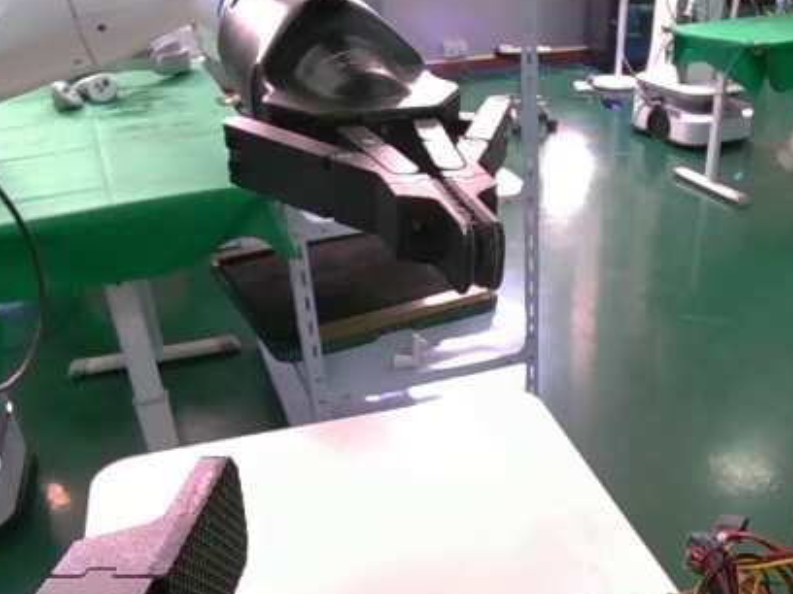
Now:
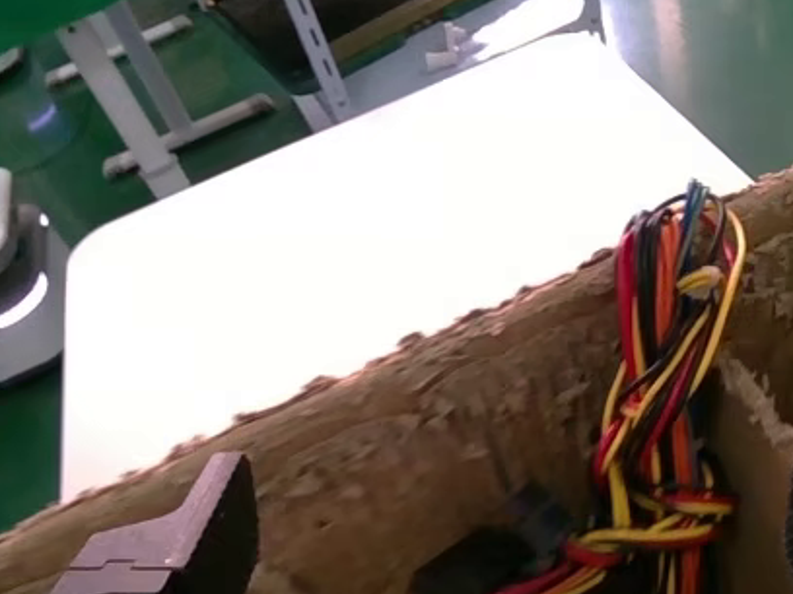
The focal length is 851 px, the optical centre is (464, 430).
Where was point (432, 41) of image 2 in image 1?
[400, 344]
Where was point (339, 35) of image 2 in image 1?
[324, 323]
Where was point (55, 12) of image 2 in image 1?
[116, 273]
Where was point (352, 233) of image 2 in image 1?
[336, 513]
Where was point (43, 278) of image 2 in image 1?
out of view
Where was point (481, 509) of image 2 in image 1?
out of view
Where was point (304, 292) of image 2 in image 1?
[292, 552]
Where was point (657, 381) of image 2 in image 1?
out of view
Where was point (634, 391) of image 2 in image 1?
out of view
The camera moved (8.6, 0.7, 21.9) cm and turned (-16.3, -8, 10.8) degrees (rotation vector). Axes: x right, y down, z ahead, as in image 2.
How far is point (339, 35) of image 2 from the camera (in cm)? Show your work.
In image 1: (324, 323)
Lens distortion: small
Corrected for the turn = (324, 323) rotated by (16.3, 8, -10.8) degrees = (396, 85)
Shift in x = 396 - 339 = 57 px
Pixels from centre = 396 - 464 = -68 px
Depth = (focal length * move right - pixels from centre * move ahead) / shift = (851 * 8.6 - (-68) * 21.9) / 57 = (7318.6 - (-1489.2)) / 57 = 8807.8 / 57 = 154.5 cm
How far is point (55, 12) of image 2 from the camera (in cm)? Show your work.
In image 1: (116, 273)
Lens distortion: small
Corrected for the turn = (116, 273) rotated by (16.3, 8, -10.8) degrees = (178, 80)
Shift in x = 178 - 55 = 123 px
Pixels from centre = 178 - 464 = -286 px
Depth = (focal length * move right - pixels from centre * move ahead) / shift = (851 * 8.6 - (-286) * 21.9) / 123 = (7318.6 - (-6263.4)) / 123 = 13582 / 123 = 110.4 cm
